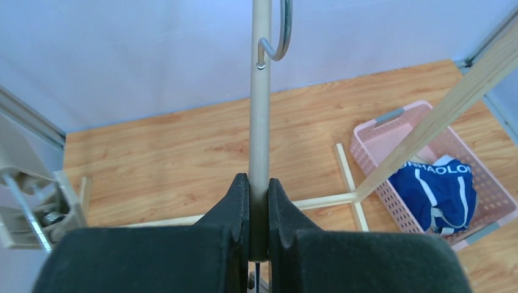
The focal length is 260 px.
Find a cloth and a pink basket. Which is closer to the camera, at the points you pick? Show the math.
Cloth: pixel (434, 186), depth: about 51.2 cm
Pink basket: pixel (382, 132), depth: about 65.4 cm
Depths: 51.2 < 65.4
Answer: cloth
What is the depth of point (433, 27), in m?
0.651
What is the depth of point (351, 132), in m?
0.672
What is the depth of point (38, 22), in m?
0.419
